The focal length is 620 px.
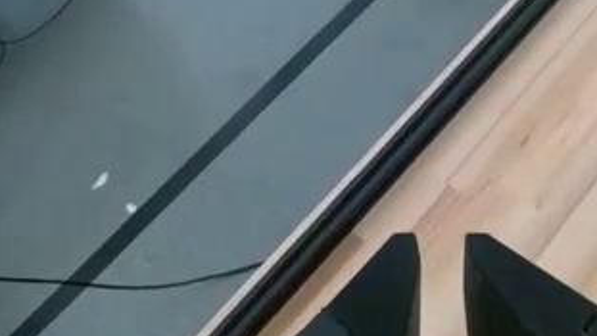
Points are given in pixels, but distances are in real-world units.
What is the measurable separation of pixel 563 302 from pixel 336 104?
1677mm

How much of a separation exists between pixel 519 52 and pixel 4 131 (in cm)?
205.2

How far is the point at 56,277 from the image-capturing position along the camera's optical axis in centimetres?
176.6

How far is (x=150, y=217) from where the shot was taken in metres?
1.755

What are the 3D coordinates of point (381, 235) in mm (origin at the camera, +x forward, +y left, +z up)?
(482, -66, -52)

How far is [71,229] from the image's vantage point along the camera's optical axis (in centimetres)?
184.6

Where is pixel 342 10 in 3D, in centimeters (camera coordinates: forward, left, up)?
(194.4, -14.4, 49.5)

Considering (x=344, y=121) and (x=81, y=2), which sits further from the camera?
(x=81, y=2)

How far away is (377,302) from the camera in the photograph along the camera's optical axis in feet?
0.255

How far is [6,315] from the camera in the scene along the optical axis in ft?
5.778

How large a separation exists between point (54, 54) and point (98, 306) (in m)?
1.109

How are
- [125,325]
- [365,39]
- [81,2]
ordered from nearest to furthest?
[125,325] → [365,39] → [81,2]

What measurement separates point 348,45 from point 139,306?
0.923m

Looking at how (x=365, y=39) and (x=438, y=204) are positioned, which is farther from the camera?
(x=365, y=39)

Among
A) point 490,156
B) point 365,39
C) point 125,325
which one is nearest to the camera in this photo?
point 490,156

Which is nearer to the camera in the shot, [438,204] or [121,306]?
[438,204]

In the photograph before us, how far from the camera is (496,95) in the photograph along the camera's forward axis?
50.8cm

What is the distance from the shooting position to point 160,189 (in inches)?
70.89

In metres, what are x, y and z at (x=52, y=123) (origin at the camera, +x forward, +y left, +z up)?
(2.149, 0.786, 0.145)

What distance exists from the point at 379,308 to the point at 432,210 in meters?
0.411

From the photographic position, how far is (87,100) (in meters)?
2.152

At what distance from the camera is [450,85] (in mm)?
518

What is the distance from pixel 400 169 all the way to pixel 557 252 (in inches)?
5.63
